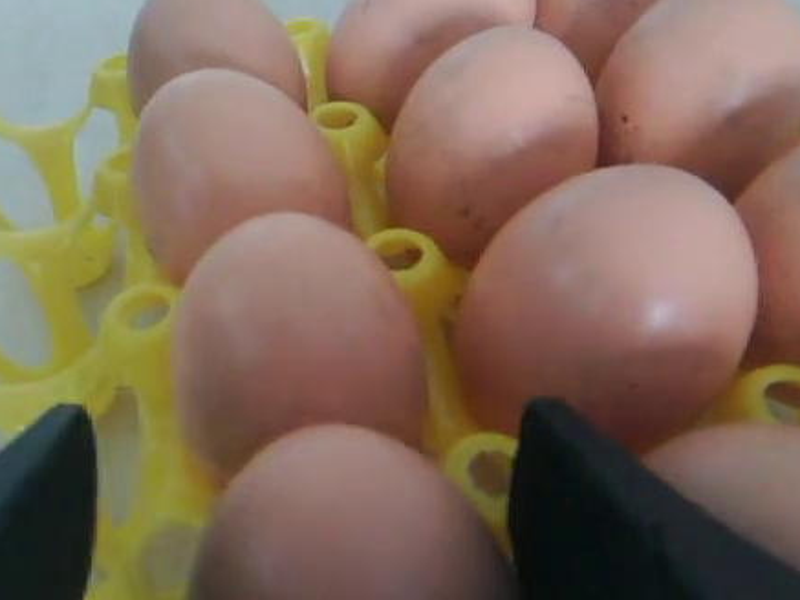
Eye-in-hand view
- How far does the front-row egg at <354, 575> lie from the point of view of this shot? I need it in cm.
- It's 9.5cm away.
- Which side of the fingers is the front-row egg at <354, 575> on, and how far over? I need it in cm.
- I'd say 0.4cm to the right.
